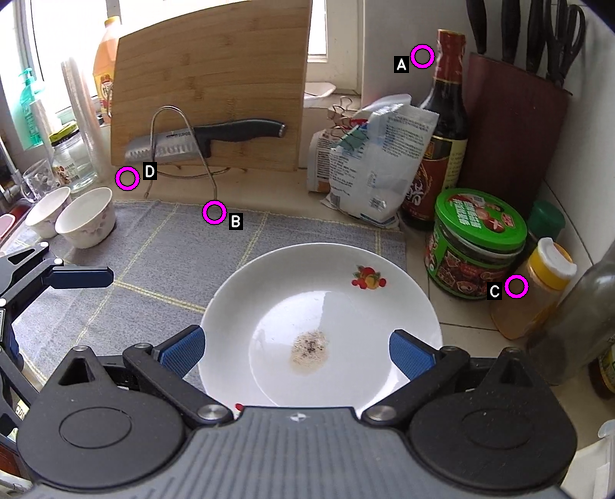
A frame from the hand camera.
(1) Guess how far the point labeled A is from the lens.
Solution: 0.268 meters
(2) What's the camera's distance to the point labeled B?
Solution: 0.380 meters
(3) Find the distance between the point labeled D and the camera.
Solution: 0.489 meters
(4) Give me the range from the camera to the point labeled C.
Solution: 0.210 meters
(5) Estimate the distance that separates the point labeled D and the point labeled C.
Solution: 0.649 meters
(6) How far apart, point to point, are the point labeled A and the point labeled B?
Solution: 0.356 meters
